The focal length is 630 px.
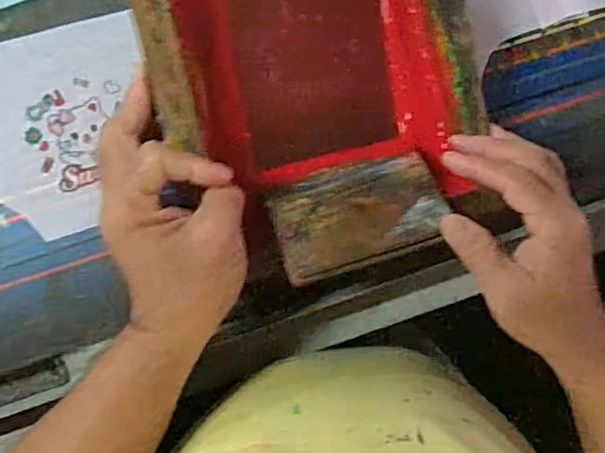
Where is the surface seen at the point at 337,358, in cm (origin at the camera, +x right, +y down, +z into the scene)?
(2.8, 9.8, 46.7)

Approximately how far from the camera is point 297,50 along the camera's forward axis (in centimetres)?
48.3

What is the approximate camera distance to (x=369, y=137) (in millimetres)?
496

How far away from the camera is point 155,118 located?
42.7 cm

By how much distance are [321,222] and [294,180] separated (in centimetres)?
3.8

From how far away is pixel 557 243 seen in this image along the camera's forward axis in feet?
1.270

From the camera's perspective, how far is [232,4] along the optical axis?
1.525 feet

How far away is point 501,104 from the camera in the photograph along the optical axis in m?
0.508

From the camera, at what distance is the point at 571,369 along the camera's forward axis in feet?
1.311

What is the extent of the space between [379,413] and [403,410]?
0.055 ft

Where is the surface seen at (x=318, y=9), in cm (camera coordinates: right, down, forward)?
(1.4, -16.5, 47.9)

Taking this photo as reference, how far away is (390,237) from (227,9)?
205mm

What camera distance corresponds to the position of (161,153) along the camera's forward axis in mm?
392

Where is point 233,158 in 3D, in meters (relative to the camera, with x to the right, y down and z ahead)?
(-0.050, -0.052, 0.482)

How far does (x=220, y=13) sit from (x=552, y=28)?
0.904ft

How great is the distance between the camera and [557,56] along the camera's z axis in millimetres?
516
